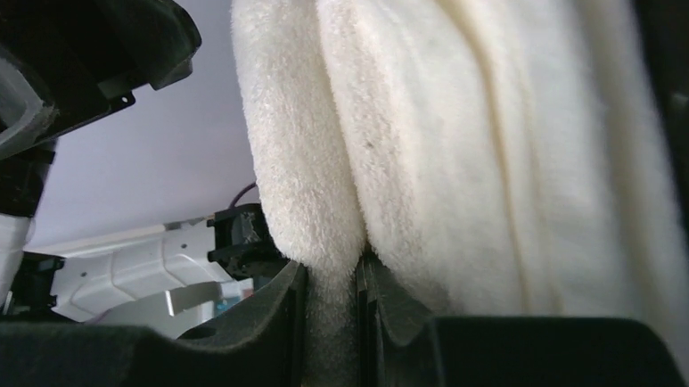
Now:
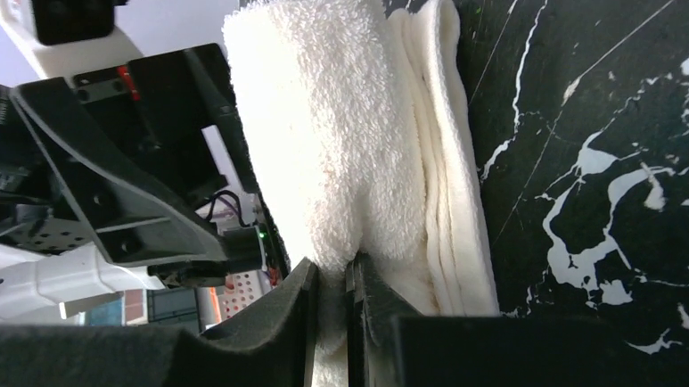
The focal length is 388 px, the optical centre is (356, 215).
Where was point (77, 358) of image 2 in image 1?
on the gripper
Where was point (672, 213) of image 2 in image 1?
moved
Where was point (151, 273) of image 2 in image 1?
[211, 259]
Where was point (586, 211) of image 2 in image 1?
moved
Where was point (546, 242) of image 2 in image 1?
moved
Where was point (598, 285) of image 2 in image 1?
moved
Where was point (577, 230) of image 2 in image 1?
moved
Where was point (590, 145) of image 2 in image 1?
out of view
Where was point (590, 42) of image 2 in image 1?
out of view
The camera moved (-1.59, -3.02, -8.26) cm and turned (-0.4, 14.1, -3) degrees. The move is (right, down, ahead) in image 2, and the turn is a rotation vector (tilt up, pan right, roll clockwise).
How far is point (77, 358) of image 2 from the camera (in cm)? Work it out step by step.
In image 1: it moves with the camera, so can't triangulate
Depth ≈ 3.1 cm
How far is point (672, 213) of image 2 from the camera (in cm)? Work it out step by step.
In image 1: it moved, so can't triangulate
Depth ≈ 8.3 cm
